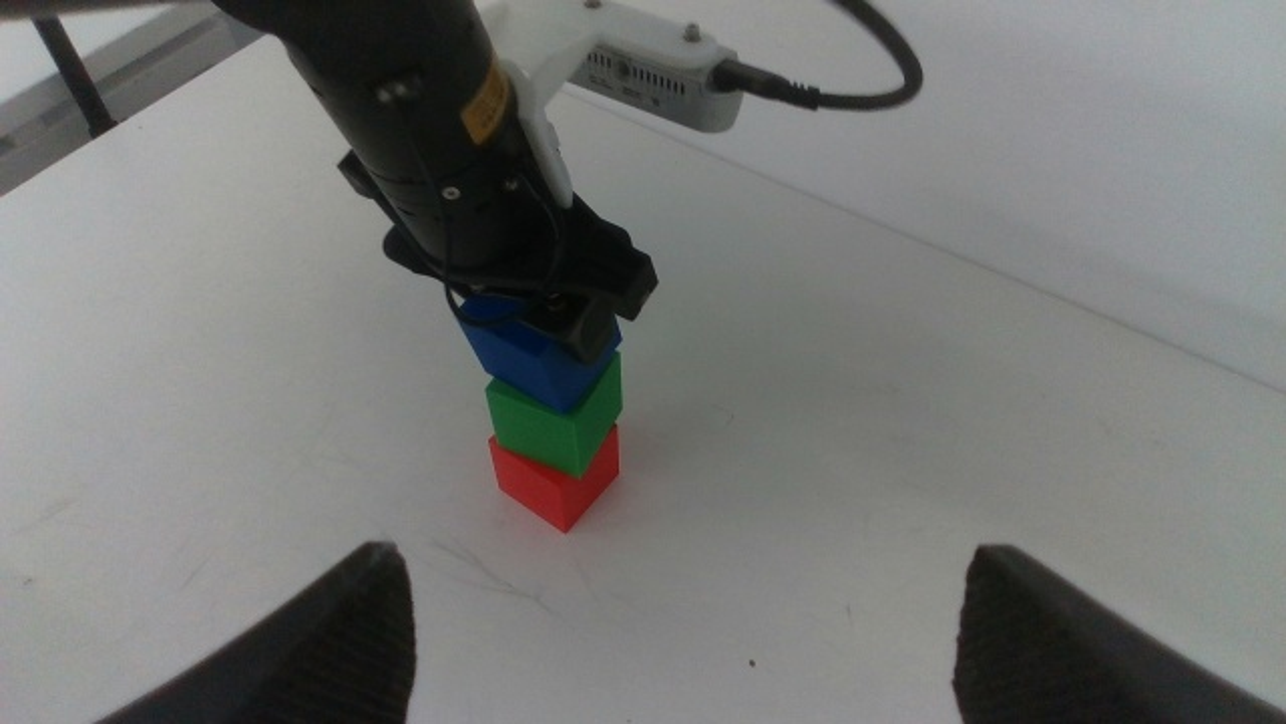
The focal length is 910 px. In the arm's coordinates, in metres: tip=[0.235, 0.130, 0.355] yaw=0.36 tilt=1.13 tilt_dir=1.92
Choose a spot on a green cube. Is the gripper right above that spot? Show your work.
Green cube: at (555, 439)
Spot straight below the gripper: below the picture
Offset right in the picture ≈ -0.046 m
Offset up in the picture ≈ 0.226 m
Picture right, in the arm's axes = (cos(yaw), sin(yaw)) = (cos(0.36), sin(0.36)) = (0.936, 0.352)
Picture up, in the arm's axes = (-sin(yaw), cos(yaw)) = (-0.352, 0.936)
Move = offset right * picture right + offset up * picture up = -0.046 * (0.936, 0.352) + 0.226 * (-0.352, 0.936) = (-0.123, 0.195) m
Target = tip + move = (0.235, 0.130) + (-0.123, 0.195) = (0.112, 0.325) m
Length of the move = sqrt((-0.123)^2 + 0.195^2) = 0.231 m
Lined up (within 0.02 m)? 0.231 >= 0.02, so no
